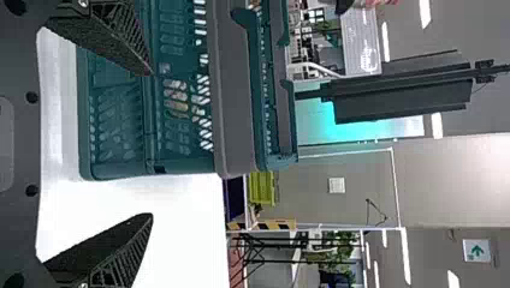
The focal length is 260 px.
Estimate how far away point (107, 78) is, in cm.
33.0
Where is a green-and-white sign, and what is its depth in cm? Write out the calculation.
Location: (476, 246)
Edges: (477, 239), (477, 262)
Apparent size = 262 − 239 = 23 px
True size ≈ 23.5 cm
Depth = focal length × true size / apparent size = 260 × 23.5 / 23 = 265.7 cm
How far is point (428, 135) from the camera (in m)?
3.566
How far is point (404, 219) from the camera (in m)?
2.040
